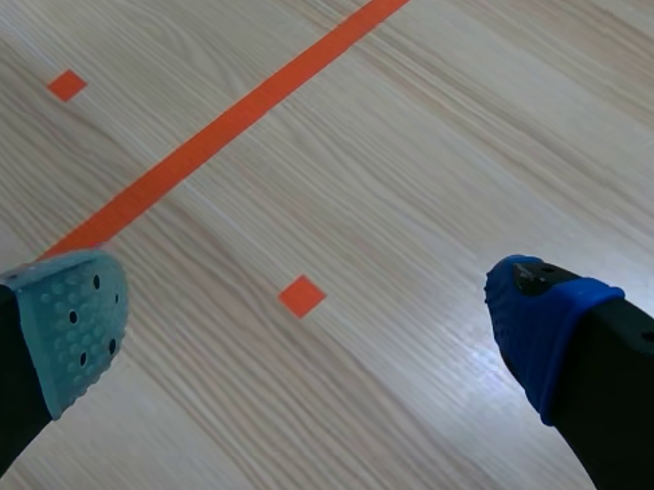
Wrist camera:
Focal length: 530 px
Operator: Would you say the spot at pixel (355, 40) lies more than 80 cm from where the camera is?
Robot: No.
Operator: What's the spatial distance between the spot at pixel (443, 398) and the spot at pixel (450, 283) in cm?
Robot: Approximately 6.4 cm.
Operator: The spot at pixel (191, 91) to the spot at pixel (297, 120), how far in cm?
Robot: Approximately 7.4 cm.
Operator: Depth reading at the spot at pixel (191, 91) in cm?
Robot: Approximately 35.5 cm.
Operator: I'd like the distance from the camera to the spot at pixel (199, 58). Answer in cm.
Robot: Approximately 36.8 cm.
Operator: Roughly how far is the spot at pixel (284, 443) from the spot at pixel (355, 40) in the actual scene in cm?
Robot: Approximately 27.2 cm.
Operator: What's the depth to the spot at pixel (297, 120) in cm?
Robot: Approximately 34.5 cm.
